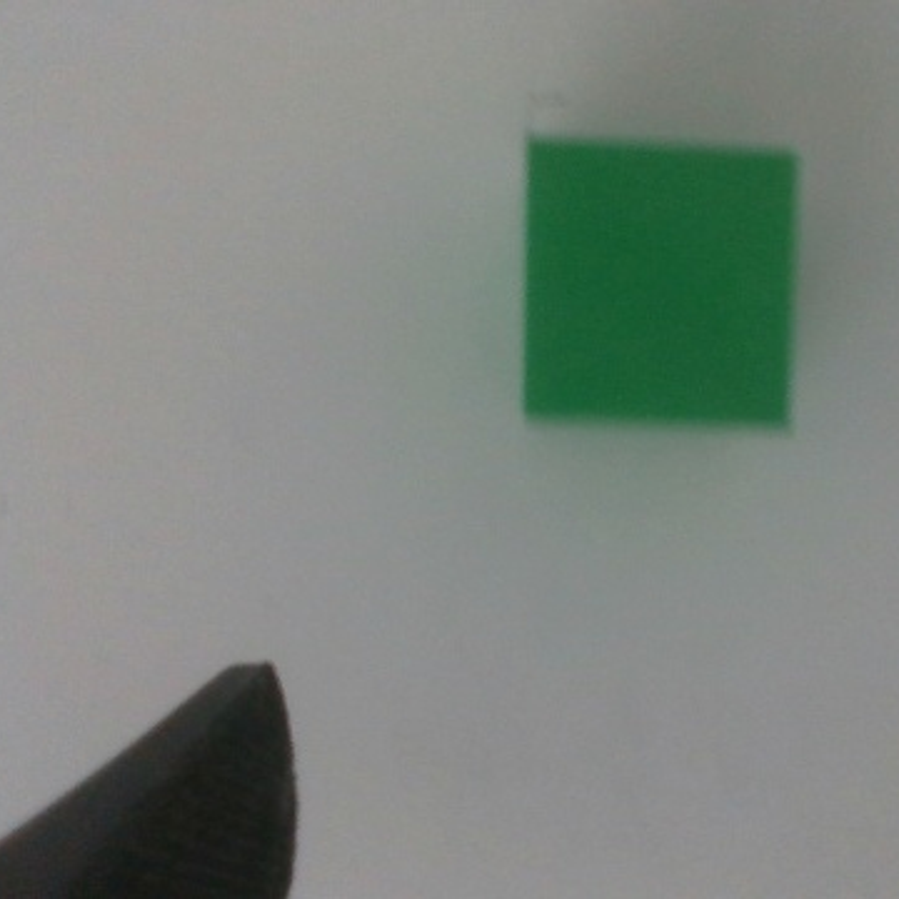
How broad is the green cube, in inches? Approximately 1.9 inches
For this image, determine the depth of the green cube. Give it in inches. Approximately 7.8 inches
